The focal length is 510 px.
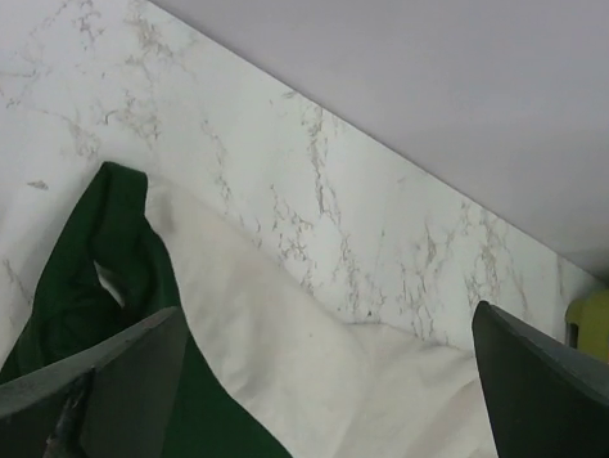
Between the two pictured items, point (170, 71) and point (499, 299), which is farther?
point (499, 299)

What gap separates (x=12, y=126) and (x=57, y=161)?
0.109 ft

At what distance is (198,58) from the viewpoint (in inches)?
16.76

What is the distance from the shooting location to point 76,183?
35.7cm

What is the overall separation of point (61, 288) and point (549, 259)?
0.60 metres

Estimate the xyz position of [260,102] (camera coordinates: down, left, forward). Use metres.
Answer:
(-0.111, 0.038, 0.453)

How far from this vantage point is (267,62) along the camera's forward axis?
1.477 ft

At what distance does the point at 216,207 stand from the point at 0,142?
5.95 inches

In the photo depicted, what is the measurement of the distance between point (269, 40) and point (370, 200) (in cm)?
17.7

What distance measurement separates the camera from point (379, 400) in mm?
468

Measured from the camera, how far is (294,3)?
38.1 cm

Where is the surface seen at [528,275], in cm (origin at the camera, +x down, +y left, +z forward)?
(6.1, -29.1, 63.4)

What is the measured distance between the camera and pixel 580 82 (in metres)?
0.38

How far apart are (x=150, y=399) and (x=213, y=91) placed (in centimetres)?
34.6

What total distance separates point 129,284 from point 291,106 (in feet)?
0.73

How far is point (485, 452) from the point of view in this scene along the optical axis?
535mm

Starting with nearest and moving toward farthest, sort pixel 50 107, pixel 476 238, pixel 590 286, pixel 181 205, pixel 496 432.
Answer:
pixel 496 432 → pixel 50 107 → pixel 181 205 → pixel 476 238 → pixel 590 286

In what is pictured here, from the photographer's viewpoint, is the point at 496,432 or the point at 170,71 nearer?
the point at 496,432

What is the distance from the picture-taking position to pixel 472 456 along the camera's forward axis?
52.4 centimetres

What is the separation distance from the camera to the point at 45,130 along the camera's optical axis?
0.35 m

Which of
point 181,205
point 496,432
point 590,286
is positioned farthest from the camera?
point 590,286

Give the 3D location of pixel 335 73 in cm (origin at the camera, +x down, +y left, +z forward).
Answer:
(-13.4, -2.8, 44.3)

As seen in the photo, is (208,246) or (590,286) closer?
(208,246)
